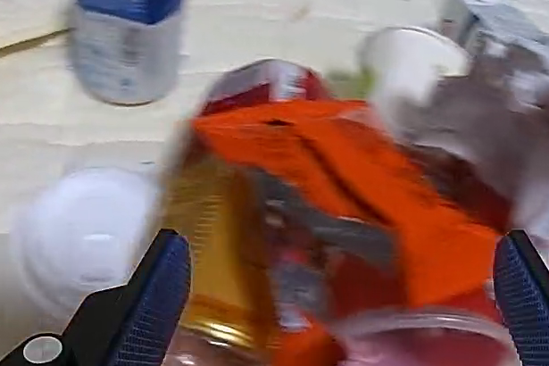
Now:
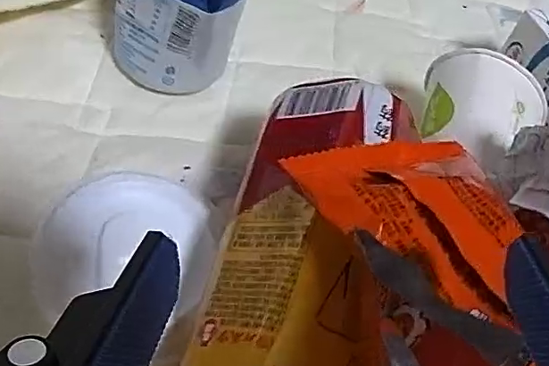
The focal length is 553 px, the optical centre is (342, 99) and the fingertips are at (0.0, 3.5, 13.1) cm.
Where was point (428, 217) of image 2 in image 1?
[311, 148]
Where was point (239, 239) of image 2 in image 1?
[173, 199]
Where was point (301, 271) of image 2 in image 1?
[218, 213]
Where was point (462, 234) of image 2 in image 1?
[343, 159]
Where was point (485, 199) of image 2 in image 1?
[371, 132]
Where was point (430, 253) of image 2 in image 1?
[313, 178]
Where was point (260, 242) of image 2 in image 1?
[188, 197]
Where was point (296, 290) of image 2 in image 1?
[215, 229]
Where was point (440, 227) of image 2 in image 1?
[321, 155]
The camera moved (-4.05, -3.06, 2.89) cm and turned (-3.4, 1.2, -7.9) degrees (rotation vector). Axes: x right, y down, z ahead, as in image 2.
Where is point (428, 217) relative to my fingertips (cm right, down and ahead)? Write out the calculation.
Same point in image 1: (311, 148)
Lens distortion: small
Corrected for the turn = (311, 148) rotated by (3.4, -1.2, 7.9) degrees = (295, 110)
Disparity in x = 295 - 428 = -133 px
Pixels from centre = 295 - 342 = -47 px
Depth = (focal length * move right - pixels from centre * move ahead) / disparity = (553 * (-4.05) - (-47) * 2.89) / (-133) = (-2239.65 - (-135.83)) / (-133) = -2103.82 / (-133) = 15.8 cm
Right of the camera = (x - centre x) * depth / focal length = (428 - 342) * 15.8 / 553 = 2.5 cm
Down from the camera = (y - centre y) * depth / focal length = (217 - 99) * 15.8 / 553 = 3.4 cm
Offset = (right, down, depth) - fingertips = (2.5, 3.4, 15.8) - (0.0, 3.5, 13.1) = (2.5, -0.1, 2.7) cm
Between the fingers? no
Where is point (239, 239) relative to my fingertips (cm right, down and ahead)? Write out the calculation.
Same point in image 1: (173, 199)
Lens distortion: small
Corrected for the turn = (173, 199) rotated by (3.4, -1.2, 7.9) degrees = (152, 141)
Disparity in y = 141 - 239 = -98 px
Pixels from centre = 141 - 99 = 42 px
Depth = (focal length * move down - pixels from centre * move ahead) / disparity = (553 * (-3.06) - 42 * 2.89) / (-98) = (-1692.18 - 121.38) / (-98) = -1813.56 / (-98) = 18.5 cm
Right of the camera: about -3.6 cm
Down from the camera: about 4.9 cm
Offset = (right, down, depth) - fingertips = (-3.6, 4.9, 18.5) - (0.0, 3.5, 13.1) = (-3.6, 1.4, 5.4) cm
Between the fingers? no
